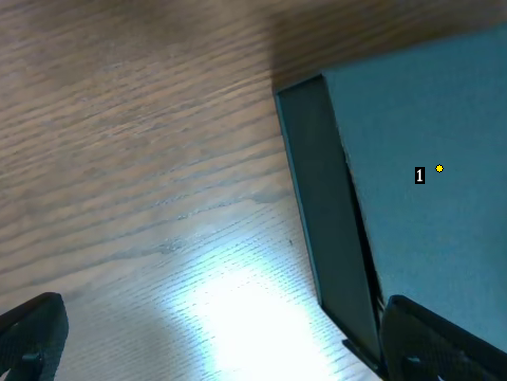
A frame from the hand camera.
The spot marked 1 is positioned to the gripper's right.
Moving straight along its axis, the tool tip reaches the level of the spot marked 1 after 10.1 cm.
